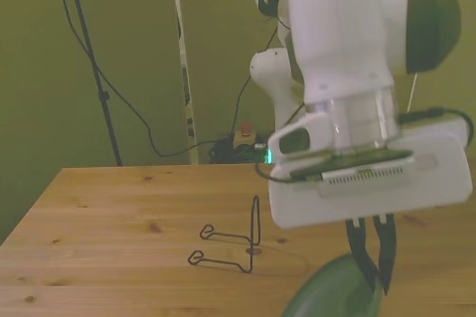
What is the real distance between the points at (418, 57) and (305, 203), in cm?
19.3
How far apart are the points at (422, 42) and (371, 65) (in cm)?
9.8
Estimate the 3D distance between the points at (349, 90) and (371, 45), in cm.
4.1
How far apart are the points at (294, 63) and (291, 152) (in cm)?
10.2
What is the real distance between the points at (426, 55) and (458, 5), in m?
0.054
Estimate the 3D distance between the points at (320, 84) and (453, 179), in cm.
15.5
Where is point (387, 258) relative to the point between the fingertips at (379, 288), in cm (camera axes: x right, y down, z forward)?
0.0, -3.7, -2.3
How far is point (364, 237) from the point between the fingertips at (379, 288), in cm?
7.0
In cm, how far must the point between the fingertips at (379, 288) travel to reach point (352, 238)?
7.2
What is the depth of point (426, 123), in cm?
37.2
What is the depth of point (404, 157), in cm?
37.4
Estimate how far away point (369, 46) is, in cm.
33.3
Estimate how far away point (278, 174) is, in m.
0.396
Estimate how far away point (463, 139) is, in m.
0.358
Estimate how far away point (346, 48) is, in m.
0.332
